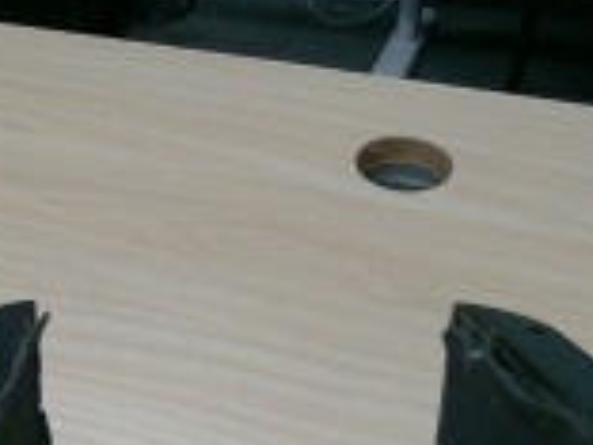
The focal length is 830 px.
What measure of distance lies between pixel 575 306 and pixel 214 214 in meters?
0.169

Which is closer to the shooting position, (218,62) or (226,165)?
(226,165)

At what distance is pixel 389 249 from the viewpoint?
0.397 metres

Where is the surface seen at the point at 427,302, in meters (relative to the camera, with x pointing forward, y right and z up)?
(0.370, 0.055, -0.035)

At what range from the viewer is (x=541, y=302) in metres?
0.373

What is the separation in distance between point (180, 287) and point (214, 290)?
0.053 ft

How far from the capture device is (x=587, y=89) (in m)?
1.679

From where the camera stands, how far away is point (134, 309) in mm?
361

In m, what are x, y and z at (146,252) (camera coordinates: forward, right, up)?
(0.389, -0.072, -0.014)

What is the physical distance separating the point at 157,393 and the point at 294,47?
1535 mm

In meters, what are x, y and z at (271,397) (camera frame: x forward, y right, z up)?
(0.327, -0.010, -0.070)

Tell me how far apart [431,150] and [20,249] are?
223mm

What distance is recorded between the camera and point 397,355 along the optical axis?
34.6 centimetres

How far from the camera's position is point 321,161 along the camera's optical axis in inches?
17.70

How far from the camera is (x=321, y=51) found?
178.0 cm

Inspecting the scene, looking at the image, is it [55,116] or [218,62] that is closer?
[55,116]

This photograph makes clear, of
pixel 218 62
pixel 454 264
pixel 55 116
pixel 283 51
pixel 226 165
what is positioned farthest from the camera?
pixel 283 51

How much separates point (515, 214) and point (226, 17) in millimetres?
1567

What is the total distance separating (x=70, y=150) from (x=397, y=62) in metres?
1.299

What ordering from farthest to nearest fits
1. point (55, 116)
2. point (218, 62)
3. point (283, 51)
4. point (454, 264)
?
point (283, 51) → point (218, 62) → point (55, 116) → point (454, 264)

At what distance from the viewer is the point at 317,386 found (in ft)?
1.086

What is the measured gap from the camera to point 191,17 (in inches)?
74.62

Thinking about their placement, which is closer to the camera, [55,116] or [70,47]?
[55,116]
